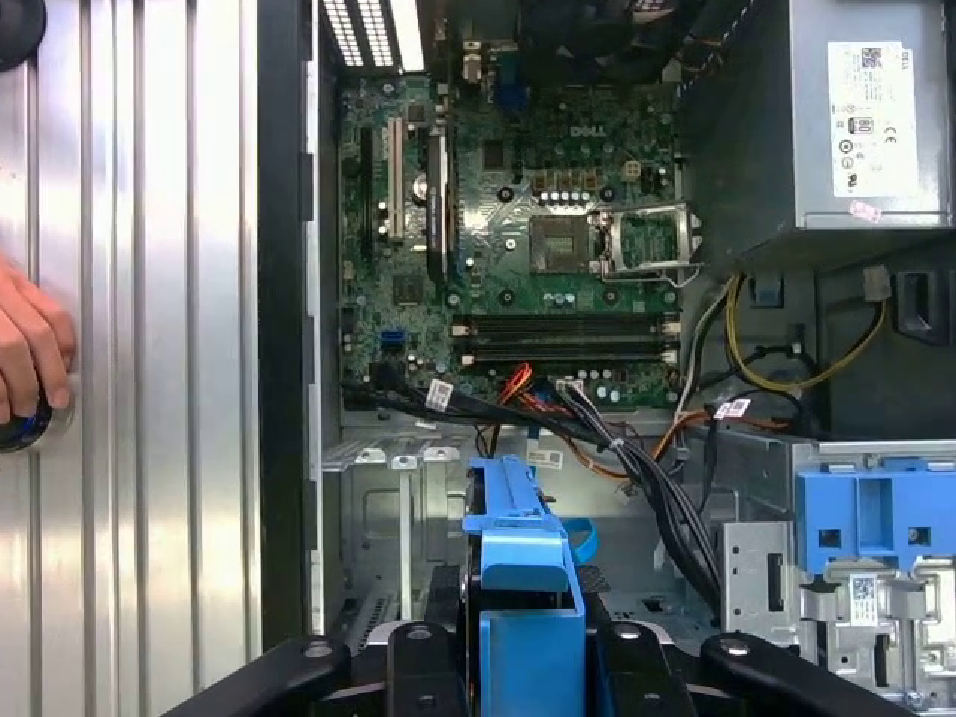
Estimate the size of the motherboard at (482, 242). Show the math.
Real size ≈ 24.4 cm
Opposite edges: (341, 237), (680, 249)
Size in pixels = sqrt((680 - 341)^2 + (249 - 237)^2) = 339 px
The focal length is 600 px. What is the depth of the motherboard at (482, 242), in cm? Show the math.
Depth = focal length * real size / size in pixels = 600 * 24.4 / 339 = 43.2 cm
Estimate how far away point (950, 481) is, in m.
0.273
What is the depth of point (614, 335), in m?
0.421
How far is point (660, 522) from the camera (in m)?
0.331
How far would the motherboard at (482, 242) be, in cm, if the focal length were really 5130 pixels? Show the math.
Depth = focal length * real size / size in pixels = 5130 * 24.4 / 339 = 369.2 cm
